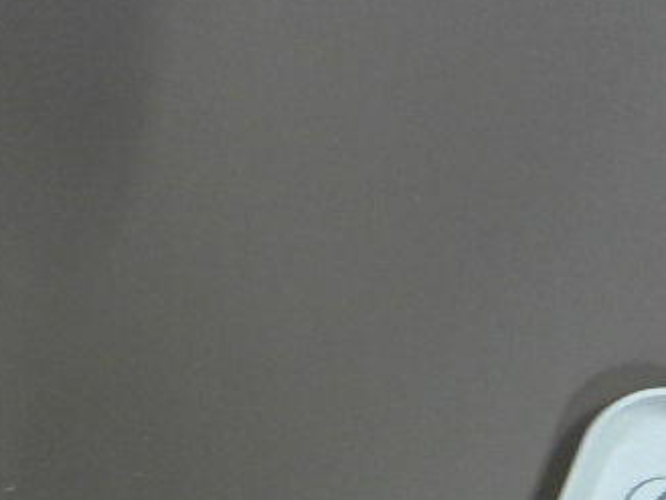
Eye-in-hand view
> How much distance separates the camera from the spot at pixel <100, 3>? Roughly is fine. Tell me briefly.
About 383 millimeters.
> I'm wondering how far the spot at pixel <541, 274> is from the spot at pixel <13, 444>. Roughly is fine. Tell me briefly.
roughly 228 millimeters
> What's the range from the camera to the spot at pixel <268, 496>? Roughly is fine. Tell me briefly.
It's about 385 millimeters away.
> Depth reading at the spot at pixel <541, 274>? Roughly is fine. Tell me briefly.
That's 389 millimeters.
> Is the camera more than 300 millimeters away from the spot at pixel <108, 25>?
Yes.
